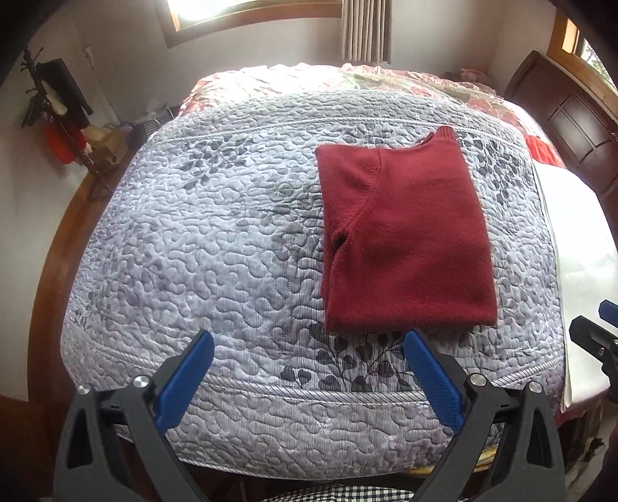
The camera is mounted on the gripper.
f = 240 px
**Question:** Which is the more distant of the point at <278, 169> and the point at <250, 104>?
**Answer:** The point at <250, 104>.

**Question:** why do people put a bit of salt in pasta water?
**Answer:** it seasons the pasta while it cooks so it doesn't taste bland.

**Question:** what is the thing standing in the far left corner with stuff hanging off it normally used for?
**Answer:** it looks like a coat stand, which is normally used for hanging up coats, bags and hats.

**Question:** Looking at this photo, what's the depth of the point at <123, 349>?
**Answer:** 10.2 inches.

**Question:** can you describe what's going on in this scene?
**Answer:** it's a bedroom seen from above a bed with a grey leaf-patterned quilted cover, and a folded dark red garment is lying on it. black gripper arms with blue pads reach in from the bottom and right edges. there are wood-framed windows, a curtain and a stand with things hanging on it in the background.

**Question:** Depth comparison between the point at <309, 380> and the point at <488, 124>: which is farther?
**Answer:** The point at <488, 124>.

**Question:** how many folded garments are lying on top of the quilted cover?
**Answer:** there's just one folded garment lying on it.

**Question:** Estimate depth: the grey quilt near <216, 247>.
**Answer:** 12.5 inches.

